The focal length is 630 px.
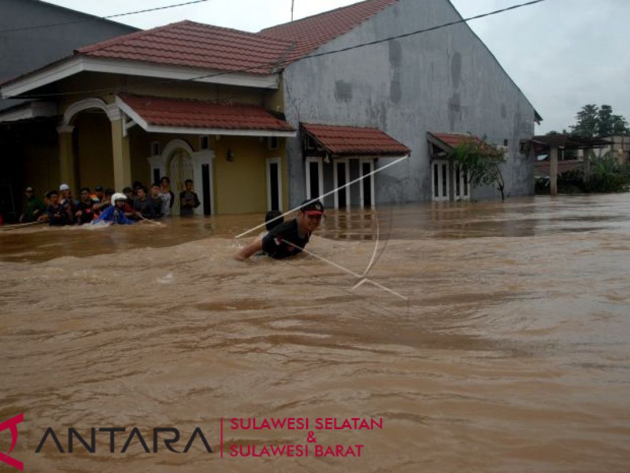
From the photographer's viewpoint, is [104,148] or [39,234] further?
[104,148]

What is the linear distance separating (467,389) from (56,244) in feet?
30.1

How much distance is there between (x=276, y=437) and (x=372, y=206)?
60.4 feet

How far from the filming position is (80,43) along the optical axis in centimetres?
2494

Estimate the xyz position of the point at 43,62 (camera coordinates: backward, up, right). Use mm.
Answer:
(-23665, 6521, -10197)

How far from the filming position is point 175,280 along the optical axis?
260 inches

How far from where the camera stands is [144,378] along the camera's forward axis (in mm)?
3294

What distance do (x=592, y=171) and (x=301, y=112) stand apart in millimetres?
19647

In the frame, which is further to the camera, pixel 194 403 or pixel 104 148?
pixel 104 148

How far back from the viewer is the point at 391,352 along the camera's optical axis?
142 inches

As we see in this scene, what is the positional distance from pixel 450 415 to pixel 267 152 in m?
16.4

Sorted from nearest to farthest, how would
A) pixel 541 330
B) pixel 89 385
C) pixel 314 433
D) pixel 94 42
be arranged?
pixel 314 433 < pixel 89 385 < pixel 541 330 < pixel 94 42

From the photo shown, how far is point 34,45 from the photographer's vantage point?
925 inches

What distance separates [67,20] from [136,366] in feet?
80.2

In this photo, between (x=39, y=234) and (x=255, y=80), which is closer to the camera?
(x=39, y=234)

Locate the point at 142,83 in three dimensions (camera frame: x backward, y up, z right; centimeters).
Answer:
(-1587, 386, -436)

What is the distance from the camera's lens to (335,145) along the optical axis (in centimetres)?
1834

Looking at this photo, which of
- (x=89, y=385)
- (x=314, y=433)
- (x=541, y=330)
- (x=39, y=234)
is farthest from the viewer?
(x=39, y=234)

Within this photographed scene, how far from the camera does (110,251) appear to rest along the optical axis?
30.1 feet

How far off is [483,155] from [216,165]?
1118cm

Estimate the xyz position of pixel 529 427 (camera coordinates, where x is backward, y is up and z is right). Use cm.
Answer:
(-252, -77, 87)

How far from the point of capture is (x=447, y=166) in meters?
25.6

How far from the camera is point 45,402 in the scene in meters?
2.97
